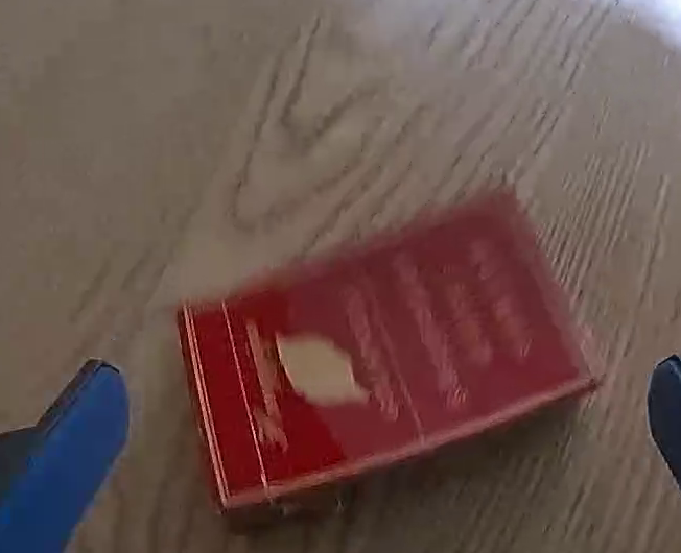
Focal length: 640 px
Q: Using depth, how far is the point at (607, 308) from the point at (321, 202) in cm? Number only.
A: 9.2
Q: Can you tell me which is farther away, the point at (189, 518) or the point at (579, 183)?
A: point at (579, 183)
Q: camera to the point at (326, 32) distance pls
Give it in cm. Number only.
A: 24.7
Q: Looking at this photo, is the point at (321, 202) or the point at (607, 308) farther from where the picture was taken?
A: point at (321, 202)
Q: Report the depth value at the point at (389, 268). Give it in cm. Number only.
A: 15.1
Q: Distance between the point at (544, 488) and the point at (579, 183) please
Give it in cm. Number only.
A: 9.6
Q: What's the camera's distance to the point at (544, 488) in cm? Number only.
A: 14.4
Q: Say how far the point at (326, 32) is from the point at (189, 518). Give it in cm. Number only.
A: 18.9
